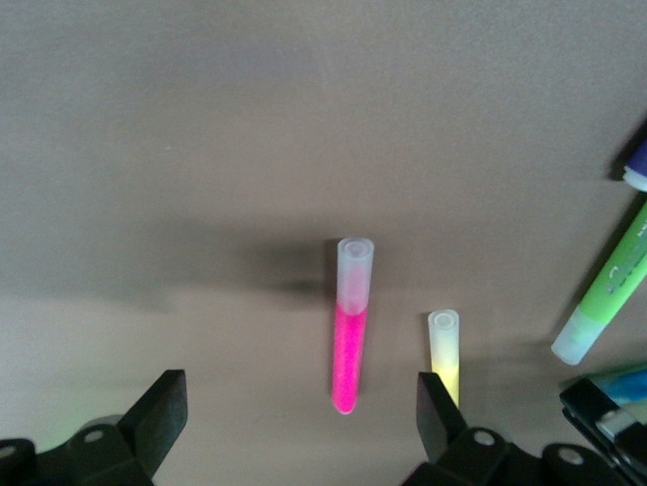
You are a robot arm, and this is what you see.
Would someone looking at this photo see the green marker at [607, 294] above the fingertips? Yes.
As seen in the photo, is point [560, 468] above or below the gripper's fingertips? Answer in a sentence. In the photo, point [560, 468] is below the gripper's fingertips.
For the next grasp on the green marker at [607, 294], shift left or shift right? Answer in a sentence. The side of the gripper that the green marker at [607, 294] is on is the right.
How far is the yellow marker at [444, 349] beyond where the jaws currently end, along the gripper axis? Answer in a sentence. For the fingertips to be even with the yellow marker at [444, 349], the arm must advance 4.9 centimetres.
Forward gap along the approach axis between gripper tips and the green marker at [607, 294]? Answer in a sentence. The along-axis distance from the fingertips to the green marker at [607, 294] works out to 2.6 centimetres.
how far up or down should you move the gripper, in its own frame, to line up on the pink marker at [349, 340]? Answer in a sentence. Measured in the wrist cam image, the pink marker at [349, 340]'s vertical distance from the end effector's aim line is 1.1 centimetres up.
